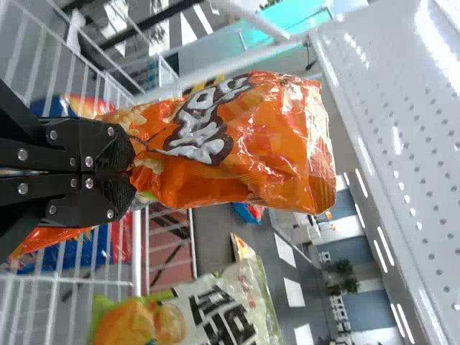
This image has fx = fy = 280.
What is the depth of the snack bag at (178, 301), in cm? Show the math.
True span ≈ 21.0 cm
Edge pixels: (93, 301), (271, 301)
Span in the image = 271 - 93 = 178 px
Distance from the camera = focal length · true span / span in the image = 280 · 21.0 / 178 = 33.0 cm
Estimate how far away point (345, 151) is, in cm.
180.0
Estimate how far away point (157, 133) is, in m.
0.165
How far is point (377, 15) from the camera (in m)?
0.421
